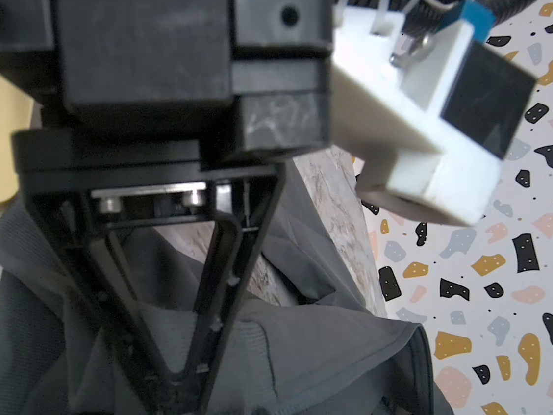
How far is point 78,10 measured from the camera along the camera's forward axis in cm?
4.8

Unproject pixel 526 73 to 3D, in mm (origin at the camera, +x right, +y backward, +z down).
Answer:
(69, -115, -35)

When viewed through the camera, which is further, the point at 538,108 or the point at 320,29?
the point at 538,108

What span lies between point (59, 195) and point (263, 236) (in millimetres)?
52

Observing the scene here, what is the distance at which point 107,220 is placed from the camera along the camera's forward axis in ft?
0.259

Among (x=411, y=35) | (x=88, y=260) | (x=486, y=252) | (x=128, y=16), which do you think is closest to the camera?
(x=128, y=16)

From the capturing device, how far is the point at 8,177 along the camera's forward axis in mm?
122

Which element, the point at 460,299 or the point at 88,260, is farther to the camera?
the point at 460,299

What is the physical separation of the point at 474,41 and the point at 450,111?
1.9 centimetres

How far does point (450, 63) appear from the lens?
105 mm

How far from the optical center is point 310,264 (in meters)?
0.327

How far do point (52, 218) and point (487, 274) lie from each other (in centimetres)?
65.2

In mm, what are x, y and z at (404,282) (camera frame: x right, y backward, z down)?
(222, -647, 130)

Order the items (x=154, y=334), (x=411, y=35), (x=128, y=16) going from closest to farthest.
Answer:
(x=128, y=16) → (x=154, y=334) → (x=411, y=35)

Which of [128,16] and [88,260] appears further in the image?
[88,260]

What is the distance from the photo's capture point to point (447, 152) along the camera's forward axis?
0.350ft

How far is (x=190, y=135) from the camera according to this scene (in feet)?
0.241

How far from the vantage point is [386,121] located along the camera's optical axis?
10.4 cm

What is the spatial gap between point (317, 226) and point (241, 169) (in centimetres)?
37.1

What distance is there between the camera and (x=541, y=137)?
23.59 inches

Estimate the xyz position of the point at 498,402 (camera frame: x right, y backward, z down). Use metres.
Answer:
(0.324, -0.551, 0.276)

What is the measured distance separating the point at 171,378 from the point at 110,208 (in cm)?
5.4

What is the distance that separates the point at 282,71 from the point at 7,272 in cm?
15.2
